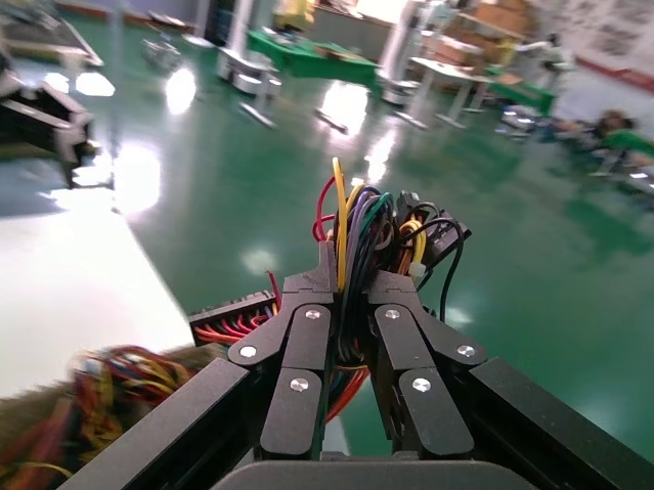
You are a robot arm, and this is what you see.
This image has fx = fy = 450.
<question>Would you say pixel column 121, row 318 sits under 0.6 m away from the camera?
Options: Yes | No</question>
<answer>No</answer>
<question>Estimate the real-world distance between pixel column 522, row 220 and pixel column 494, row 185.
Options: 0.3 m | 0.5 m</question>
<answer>0.5 m</answer>
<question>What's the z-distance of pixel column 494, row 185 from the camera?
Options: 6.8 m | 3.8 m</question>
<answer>3.8 m</answer>
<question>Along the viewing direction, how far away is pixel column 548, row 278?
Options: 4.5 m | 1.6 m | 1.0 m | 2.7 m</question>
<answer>2.7 m</answer>
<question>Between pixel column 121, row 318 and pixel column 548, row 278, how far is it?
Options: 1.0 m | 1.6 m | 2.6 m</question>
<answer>2.6 m</answer>
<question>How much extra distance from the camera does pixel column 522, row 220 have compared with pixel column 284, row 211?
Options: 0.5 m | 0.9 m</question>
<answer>0.9 m</answer>
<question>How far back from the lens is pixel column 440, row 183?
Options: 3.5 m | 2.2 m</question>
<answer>3.5 m</answer>
